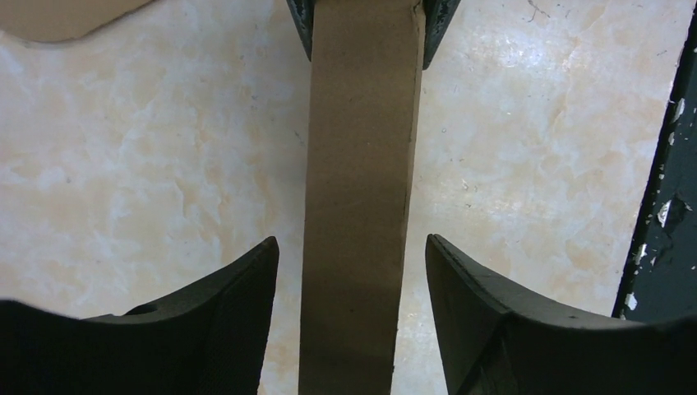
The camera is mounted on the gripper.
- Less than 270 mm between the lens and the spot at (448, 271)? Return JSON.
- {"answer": true}
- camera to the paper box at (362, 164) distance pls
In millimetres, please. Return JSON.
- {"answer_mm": 97}
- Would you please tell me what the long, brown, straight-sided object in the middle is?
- A long cardboard box
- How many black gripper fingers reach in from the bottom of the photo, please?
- There are two.
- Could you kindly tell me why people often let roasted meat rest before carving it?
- Resting helps the meat hold on to its juices when it is cut.
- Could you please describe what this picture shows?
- A long brown cardboard piece lies between dark gripper fingers above a cream, marble-patterned surface, with another bit of brown material at the top left and a chipped dark edge on the right.
